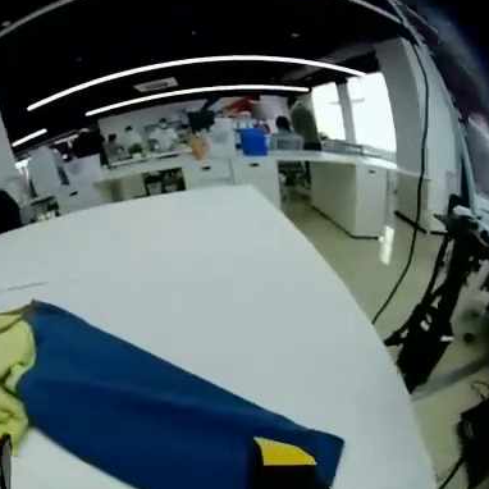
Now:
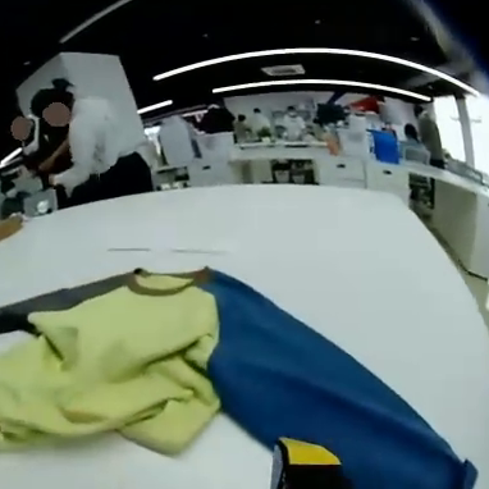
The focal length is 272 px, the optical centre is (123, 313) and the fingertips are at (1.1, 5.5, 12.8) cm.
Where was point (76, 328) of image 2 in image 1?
out of view
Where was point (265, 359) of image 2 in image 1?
[68, 375]
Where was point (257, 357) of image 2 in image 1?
[58, 374]
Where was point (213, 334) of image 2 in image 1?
[25, 361]
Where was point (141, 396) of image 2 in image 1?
out of view
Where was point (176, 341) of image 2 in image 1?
out of view
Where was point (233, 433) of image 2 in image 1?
[44, 443]
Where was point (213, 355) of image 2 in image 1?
[21, 379]
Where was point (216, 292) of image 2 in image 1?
[36, 323]
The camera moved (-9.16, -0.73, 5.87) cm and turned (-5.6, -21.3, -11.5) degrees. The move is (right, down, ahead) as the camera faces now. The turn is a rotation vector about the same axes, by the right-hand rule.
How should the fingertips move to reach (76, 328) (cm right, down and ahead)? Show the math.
In image 1: out of view, so can't triangulate
Depth ≈ 30.3 cm
Right of the camera = (x − centre x) × depth ÷ focal length = (76 − 123) × 30.3 ÷ 272 = -5.2 cm
Down from the camera = (y − centre y) × depth ÷ focal length = (328 − 313) × 30.3 ÷ 272 = 1.7 cm
Offset = (right, down, depth) − fingertips = (-5.2, 1.7, 30.3) − (1.1, 5.5, 12.8) = (-6.3, -3.8, 17.5) cm
Between the fingers? no
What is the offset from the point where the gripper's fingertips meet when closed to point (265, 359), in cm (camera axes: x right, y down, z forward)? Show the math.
In image 1: (68, 375)
Lens distortion: too large to triangulate
Depth ≈ 22.2 cm
Right of the camera ≈ 13.0 cm
Down from the camera ≈ 4.1 cm
Offset = (right, down, depth) − fingertips = (13.0, 4.1, 22.2) − (1.1, 5.5, 12.8) = (11.9, -1.4, 9.4) cm
Between the fingers? no
